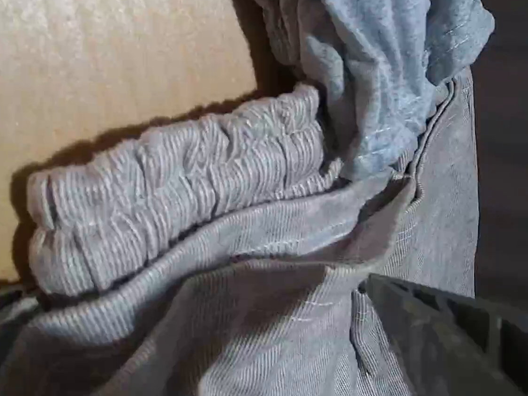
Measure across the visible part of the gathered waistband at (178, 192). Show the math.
Real size ≈ 2.8 cm
Endpoints: (154, 129), (192, 228)
Size in the image = √((192 - 154)² + (228 - 129)²) = 106 px
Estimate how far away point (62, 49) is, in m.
0.11
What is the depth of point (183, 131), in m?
0.12
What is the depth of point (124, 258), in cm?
10.5
